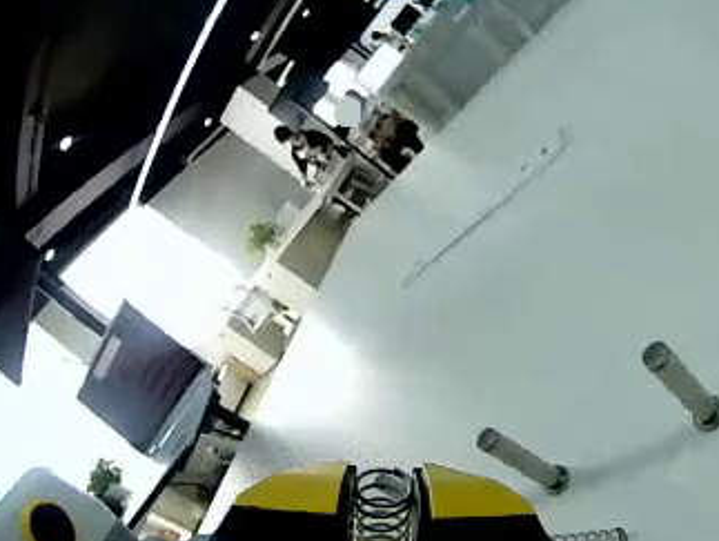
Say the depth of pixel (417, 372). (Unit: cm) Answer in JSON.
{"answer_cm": 44.6}
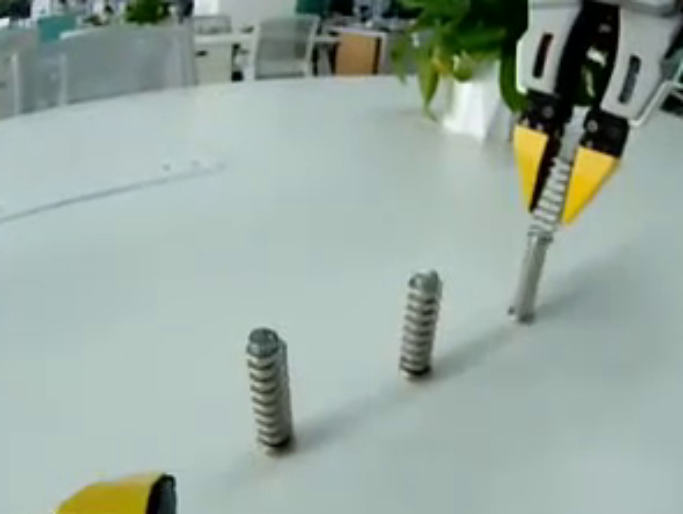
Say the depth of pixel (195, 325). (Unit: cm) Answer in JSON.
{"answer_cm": 27.5}
